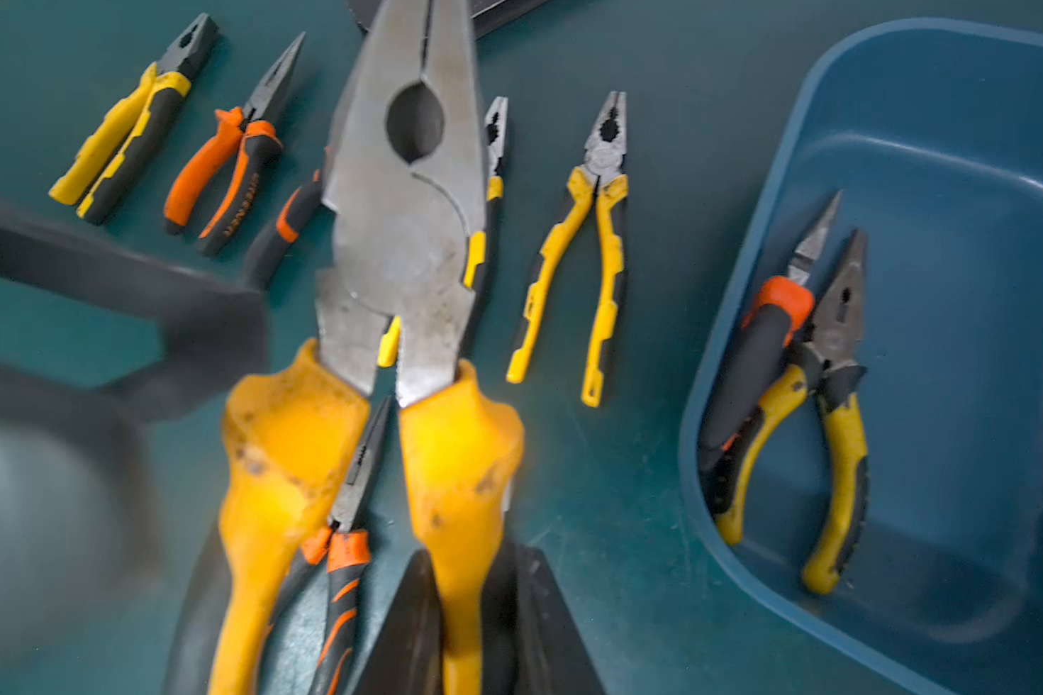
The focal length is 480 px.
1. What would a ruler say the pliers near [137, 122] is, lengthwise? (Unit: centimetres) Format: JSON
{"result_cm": 17.6}
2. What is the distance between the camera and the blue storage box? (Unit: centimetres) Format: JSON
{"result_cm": 24.9}
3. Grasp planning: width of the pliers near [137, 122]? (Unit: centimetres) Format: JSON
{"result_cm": 4.6}
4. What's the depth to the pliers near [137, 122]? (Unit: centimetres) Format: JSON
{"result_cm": 38.5}
